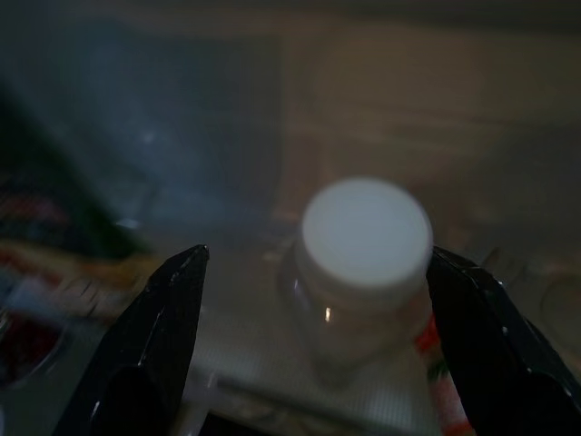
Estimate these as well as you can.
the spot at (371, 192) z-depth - 4.2 in.
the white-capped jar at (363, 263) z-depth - 3.7 in.
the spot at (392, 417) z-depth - 9.4 in.
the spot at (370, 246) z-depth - 3.8 in.
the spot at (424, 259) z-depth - 3.8 in.
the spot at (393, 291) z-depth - 3.7 in.
